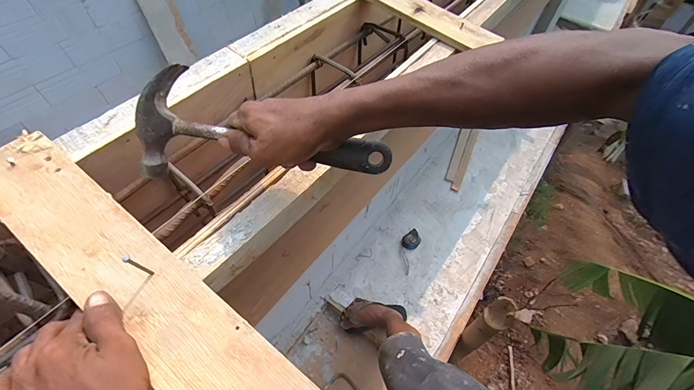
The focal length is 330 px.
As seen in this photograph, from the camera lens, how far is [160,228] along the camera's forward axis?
0.378 metres

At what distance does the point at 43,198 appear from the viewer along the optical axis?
0.316m

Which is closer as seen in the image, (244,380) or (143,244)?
(244,380)

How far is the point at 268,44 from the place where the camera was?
1.664 feet

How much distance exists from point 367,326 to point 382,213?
47.7cm

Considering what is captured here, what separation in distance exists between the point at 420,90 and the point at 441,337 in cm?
107.9

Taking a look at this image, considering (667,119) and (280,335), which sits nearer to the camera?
(667,119)

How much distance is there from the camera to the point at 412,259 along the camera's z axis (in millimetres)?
1297

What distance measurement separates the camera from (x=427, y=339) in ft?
3.717

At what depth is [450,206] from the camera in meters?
1.459

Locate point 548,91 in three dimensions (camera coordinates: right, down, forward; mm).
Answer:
(148, -76, 240)

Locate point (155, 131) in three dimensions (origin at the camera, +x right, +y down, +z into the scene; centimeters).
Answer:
(-18.6, -6.2, 31.8)

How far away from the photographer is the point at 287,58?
0.539m

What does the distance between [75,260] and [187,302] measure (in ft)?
0.352

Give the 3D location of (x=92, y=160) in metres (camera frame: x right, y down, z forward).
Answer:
(-0.294, -0.040, 0.377)

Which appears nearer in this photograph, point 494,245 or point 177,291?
point 177,291

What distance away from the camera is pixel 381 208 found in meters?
1.386

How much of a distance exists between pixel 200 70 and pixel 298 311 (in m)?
0.879

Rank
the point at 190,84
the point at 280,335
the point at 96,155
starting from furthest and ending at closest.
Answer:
the point at 280,335 → the point at 190,84 → the point at 96,155

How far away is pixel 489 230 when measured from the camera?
4.544 feet

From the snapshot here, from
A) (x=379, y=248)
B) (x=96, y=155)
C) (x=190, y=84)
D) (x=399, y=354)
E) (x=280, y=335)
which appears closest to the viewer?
(x=96, y=155)

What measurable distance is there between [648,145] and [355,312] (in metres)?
1.040

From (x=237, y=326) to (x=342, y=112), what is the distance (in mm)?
200
